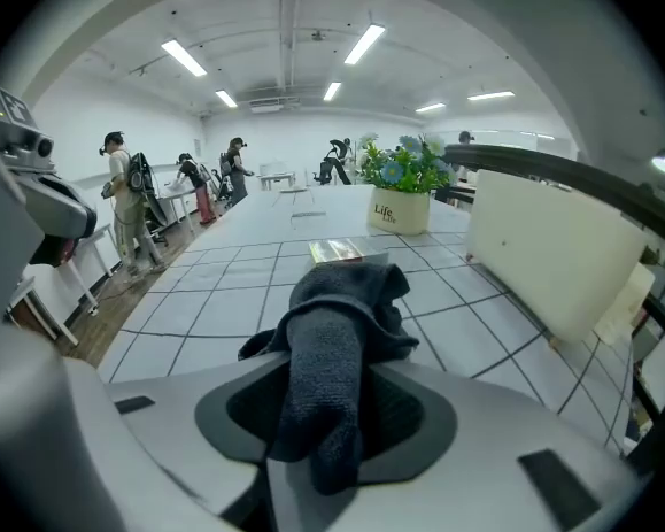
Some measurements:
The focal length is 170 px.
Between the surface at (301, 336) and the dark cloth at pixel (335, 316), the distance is 0.02m.
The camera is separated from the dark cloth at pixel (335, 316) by 0.09m.
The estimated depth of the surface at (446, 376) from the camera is 0.06m.
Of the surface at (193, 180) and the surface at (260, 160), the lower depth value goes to the surface at (193, 180).
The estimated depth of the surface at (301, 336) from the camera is 0.08m.
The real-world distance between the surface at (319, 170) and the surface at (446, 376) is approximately 5.88m.
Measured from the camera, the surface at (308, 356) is 0.07m away.
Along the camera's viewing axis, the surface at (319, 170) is 5.06m out.
